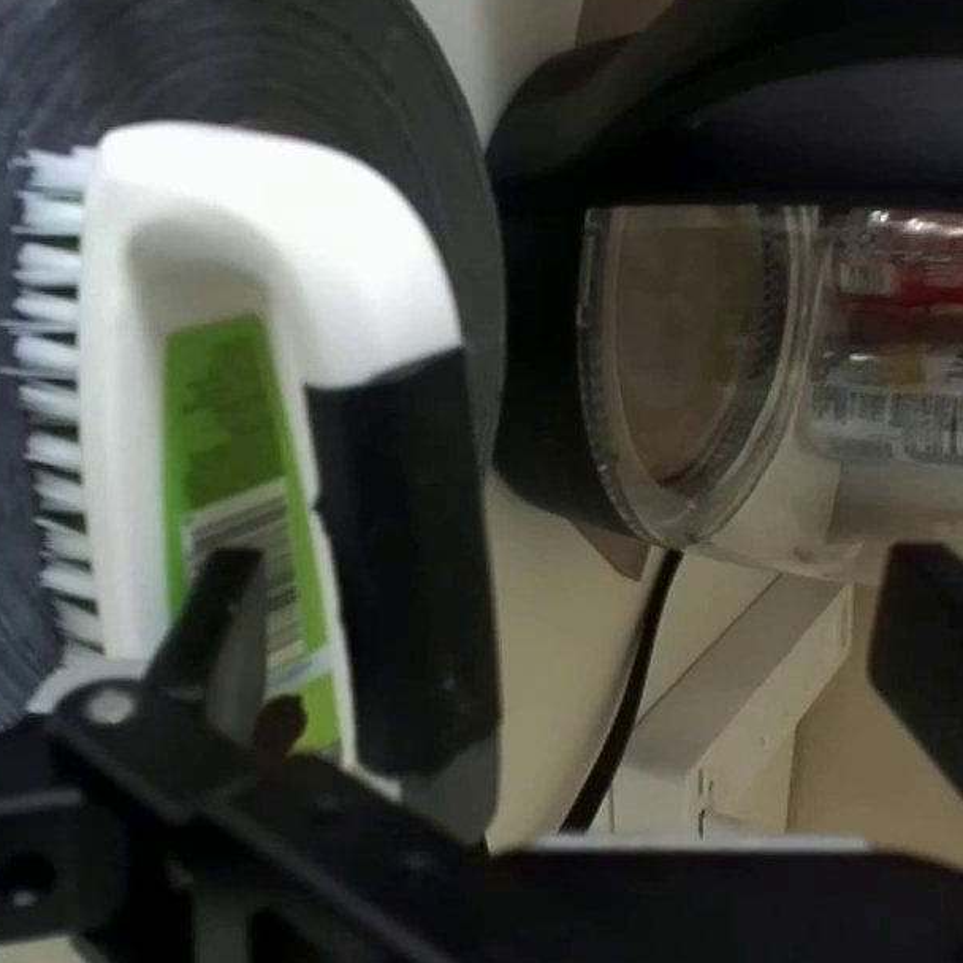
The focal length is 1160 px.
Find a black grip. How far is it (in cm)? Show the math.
Position in the image: (392, 430)
Endpoints: (335, 576), (486, 556)
Span in the image = √((486 − 335)² + (576 − 556)²) = 152 px
Actual span ≈ 1.9 cm
Depth = focal length × actual span ÷ span in the image = 1160 × 1.9 ÷ 152 = 14.5 cm
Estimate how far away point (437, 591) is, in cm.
14.1
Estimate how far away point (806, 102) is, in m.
0.250
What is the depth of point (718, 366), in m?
0.391
